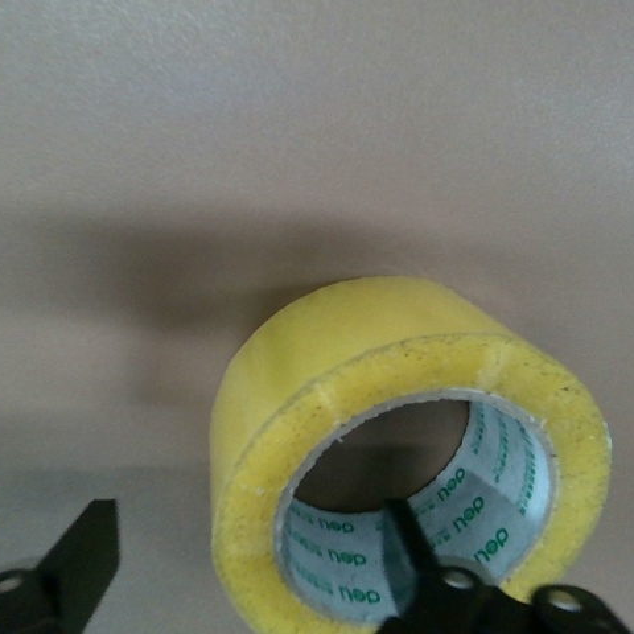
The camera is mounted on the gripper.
(1) Could you estimate how far the tape located at x=365, y=330 is from the fingertips of the gripper in millimeters? Digits only.
Solution: 78
